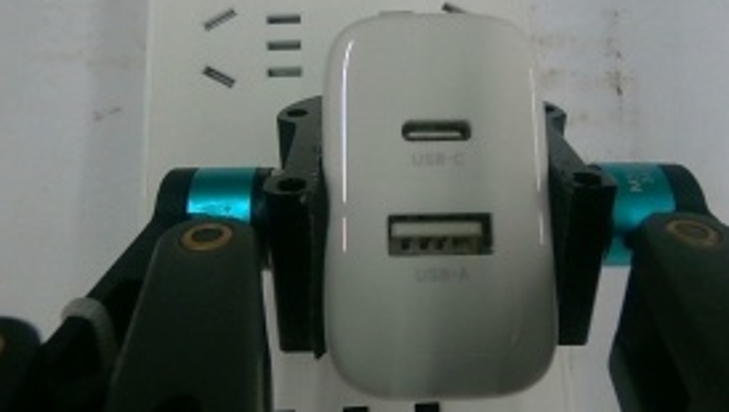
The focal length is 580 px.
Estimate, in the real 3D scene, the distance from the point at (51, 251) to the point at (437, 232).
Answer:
Roughly 10.9 cm
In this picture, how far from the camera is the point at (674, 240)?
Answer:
Roughly 7.4 cm
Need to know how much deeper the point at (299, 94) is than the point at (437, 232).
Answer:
Roughly 3.8 cm
